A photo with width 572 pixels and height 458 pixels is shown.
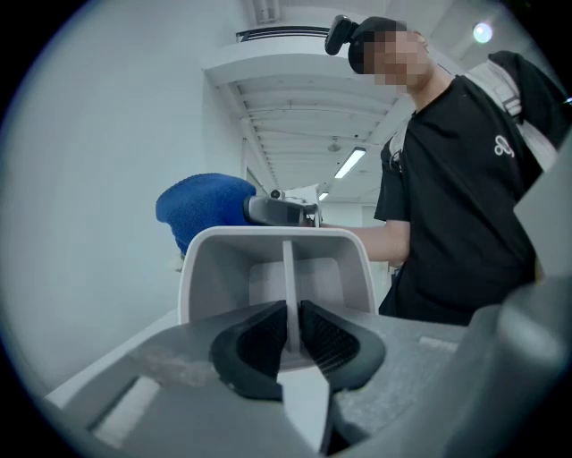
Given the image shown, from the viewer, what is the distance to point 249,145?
1.773 metres

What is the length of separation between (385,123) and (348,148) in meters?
0.813

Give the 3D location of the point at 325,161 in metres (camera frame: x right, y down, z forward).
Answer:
(0.719, -1.439, 2.517)

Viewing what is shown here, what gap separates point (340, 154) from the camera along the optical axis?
223.9 centimetres

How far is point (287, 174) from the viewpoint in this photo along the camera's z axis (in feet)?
10.584

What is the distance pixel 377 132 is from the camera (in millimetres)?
1506

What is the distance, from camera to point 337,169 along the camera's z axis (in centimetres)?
280.5

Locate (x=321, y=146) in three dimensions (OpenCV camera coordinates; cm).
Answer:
(52.6, -146.4, 204.4)

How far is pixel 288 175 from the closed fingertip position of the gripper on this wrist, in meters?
3.503

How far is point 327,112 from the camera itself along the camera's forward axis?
1329 millimetres

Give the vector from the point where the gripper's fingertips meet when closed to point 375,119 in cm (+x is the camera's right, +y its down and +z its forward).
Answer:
(114.1, -157.3, 120.9)

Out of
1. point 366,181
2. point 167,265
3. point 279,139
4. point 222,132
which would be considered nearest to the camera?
point 167,265

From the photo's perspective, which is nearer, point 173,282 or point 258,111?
point 173,282

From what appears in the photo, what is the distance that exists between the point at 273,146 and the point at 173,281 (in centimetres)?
233.6

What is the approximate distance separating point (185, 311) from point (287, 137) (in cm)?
235.5

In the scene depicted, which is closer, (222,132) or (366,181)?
(222,132)

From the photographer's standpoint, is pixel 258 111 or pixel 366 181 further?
pixel 366 181

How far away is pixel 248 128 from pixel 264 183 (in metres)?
1.820

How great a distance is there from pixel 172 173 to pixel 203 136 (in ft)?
1.466

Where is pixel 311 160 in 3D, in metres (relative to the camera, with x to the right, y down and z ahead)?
(0.426, -1.449, 2.526)

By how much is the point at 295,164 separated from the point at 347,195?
2084mm

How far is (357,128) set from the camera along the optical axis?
1.546m

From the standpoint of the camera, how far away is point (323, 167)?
9.125ft

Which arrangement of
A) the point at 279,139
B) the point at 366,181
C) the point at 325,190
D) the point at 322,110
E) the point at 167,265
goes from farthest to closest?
the point at 325,190 > the point at 366,181 > the point at 279,139 > the point at 322,110 > the point at 167,265

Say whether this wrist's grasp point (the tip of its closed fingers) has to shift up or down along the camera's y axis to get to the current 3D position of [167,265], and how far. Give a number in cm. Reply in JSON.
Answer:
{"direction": "down", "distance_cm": 12.6}

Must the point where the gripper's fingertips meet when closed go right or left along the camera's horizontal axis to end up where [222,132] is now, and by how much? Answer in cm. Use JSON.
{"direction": "left", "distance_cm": 66.2}

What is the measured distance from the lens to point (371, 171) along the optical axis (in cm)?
250.2
